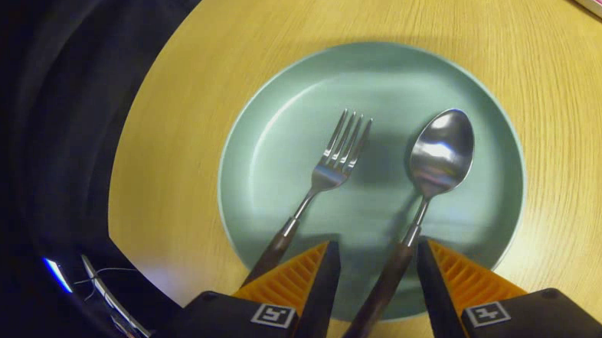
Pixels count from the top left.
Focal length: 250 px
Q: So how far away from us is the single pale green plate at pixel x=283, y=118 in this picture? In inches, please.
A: 8 in
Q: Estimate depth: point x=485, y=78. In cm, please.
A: 14 cm
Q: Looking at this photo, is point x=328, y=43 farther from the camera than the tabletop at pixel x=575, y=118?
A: yes
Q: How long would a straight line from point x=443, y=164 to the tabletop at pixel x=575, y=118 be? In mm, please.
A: 129 mm
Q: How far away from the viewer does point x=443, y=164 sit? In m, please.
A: 0.13 m
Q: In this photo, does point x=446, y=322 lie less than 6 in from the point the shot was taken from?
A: yes
